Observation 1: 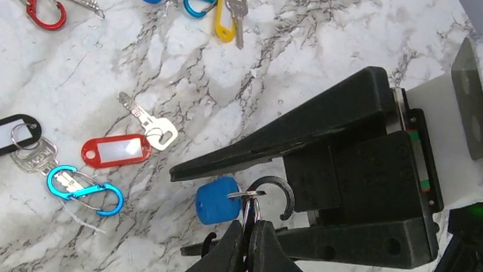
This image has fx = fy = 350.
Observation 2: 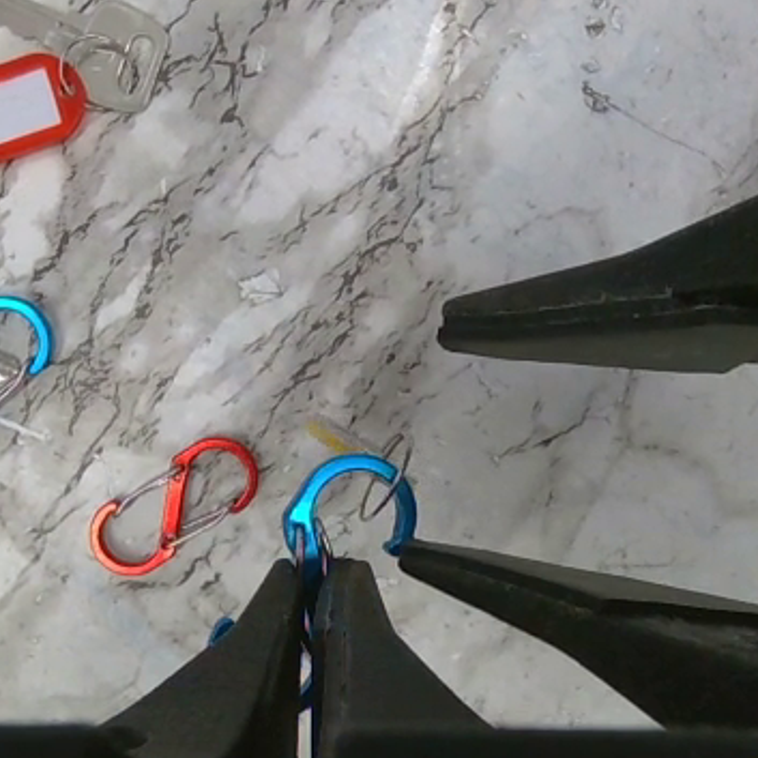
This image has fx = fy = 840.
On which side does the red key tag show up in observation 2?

left

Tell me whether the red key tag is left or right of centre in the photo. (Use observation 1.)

left

